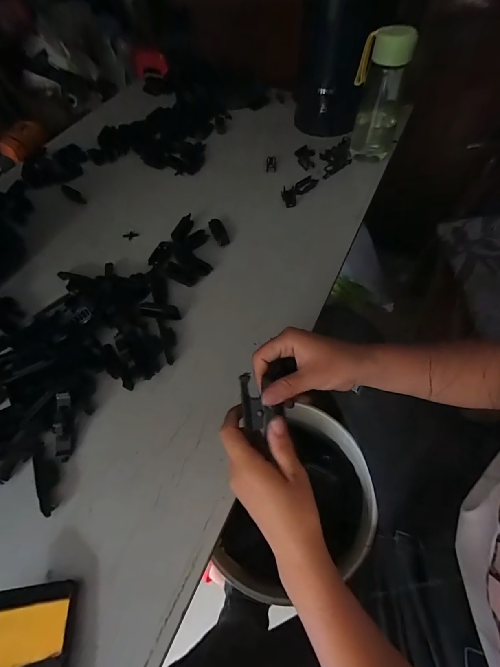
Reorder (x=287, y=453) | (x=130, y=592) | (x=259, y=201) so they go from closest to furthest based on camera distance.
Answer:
(x=287, y=453)
(x=130, y=592)
(x=259, y=201)

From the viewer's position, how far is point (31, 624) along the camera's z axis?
0.893 feet

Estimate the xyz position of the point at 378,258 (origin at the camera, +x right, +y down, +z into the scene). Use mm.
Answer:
(428, -251, 1038)

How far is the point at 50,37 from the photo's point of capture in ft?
5.59

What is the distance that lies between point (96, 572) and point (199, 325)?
0.972ft

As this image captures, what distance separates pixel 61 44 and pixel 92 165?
5.769 ft

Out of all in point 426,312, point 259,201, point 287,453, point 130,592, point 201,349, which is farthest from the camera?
point 426,312

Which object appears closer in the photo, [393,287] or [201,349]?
[201,349]

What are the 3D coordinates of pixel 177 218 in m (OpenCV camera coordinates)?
(-0.132, -0.210, 0.569)

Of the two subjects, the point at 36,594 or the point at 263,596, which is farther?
the point at 263,596

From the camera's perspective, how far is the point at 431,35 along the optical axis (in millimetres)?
630

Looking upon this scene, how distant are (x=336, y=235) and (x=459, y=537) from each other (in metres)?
0.45

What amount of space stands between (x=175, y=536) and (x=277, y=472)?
14.9 cm

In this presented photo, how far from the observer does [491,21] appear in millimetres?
611

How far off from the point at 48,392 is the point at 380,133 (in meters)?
0.73

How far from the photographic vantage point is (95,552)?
1.041ft

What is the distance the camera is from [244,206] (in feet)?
1.94

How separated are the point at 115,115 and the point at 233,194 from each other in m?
0.50

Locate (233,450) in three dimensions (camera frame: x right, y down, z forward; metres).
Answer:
(-0.015, 0.103, 0.274)

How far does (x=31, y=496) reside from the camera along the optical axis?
13.60 inches

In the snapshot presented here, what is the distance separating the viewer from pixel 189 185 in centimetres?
63.4

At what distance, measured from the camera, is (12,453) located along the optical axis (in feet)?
1.20
